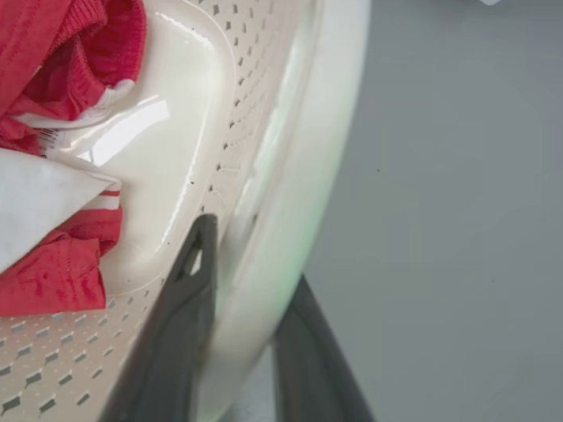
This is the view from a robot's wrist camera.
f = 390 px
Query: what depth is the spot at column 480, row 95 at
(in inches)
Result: Roughly 17.5 inches from the viewpoint.
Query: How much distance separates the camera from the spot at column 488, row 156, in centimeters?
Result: 44.8 centimeters or so.
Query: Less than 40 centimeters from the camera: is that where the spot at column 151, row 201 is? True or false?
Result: true
